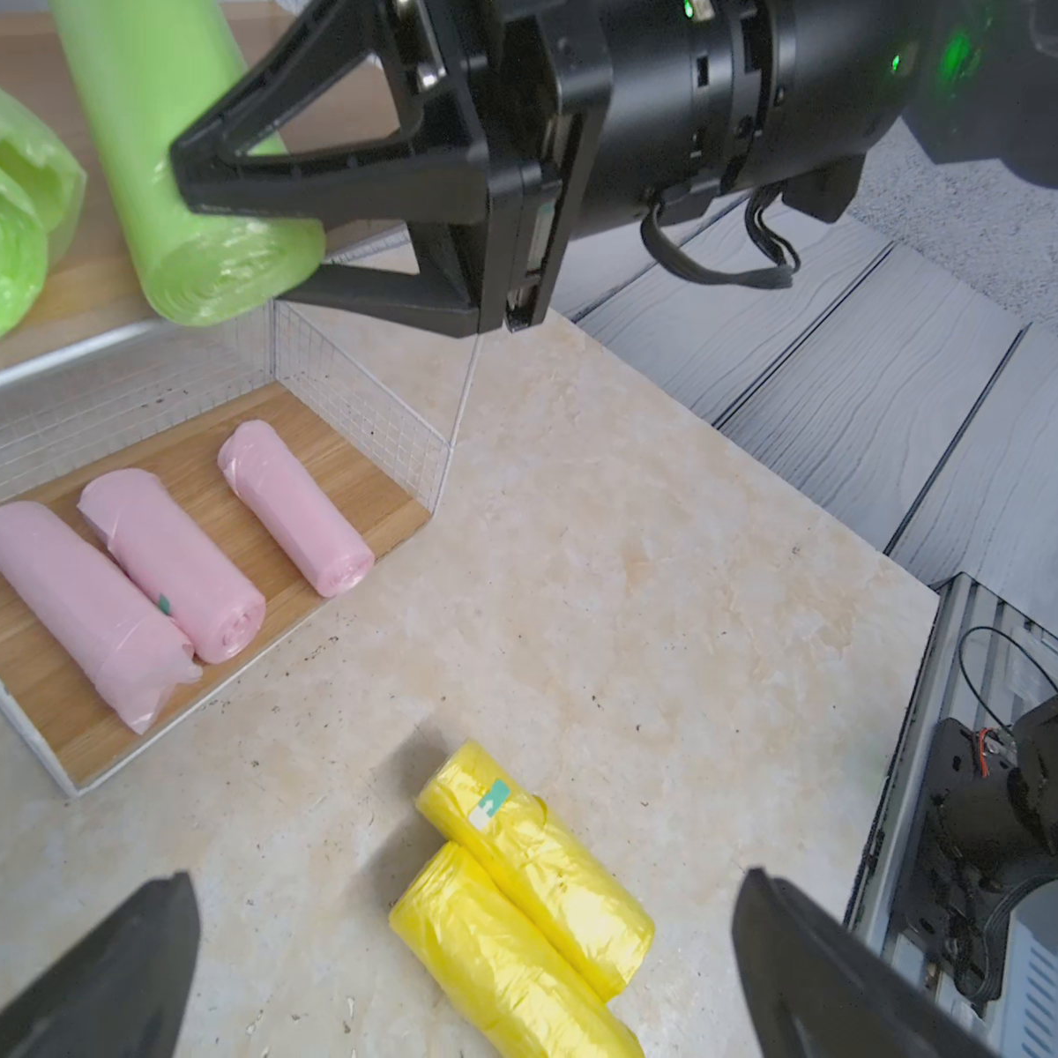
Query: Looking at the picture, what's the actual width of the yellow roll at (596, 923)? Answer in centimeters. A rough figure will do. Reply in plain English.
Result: To grasp the yellow roll at (596, 923), the gripper must open about 5 centimeters.
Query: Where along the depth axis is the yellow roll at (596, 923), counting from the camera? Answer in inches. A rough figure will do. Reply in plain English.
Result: From the viewpoint of this photo, the yellow roll at (596, 923) is 12 inches away.
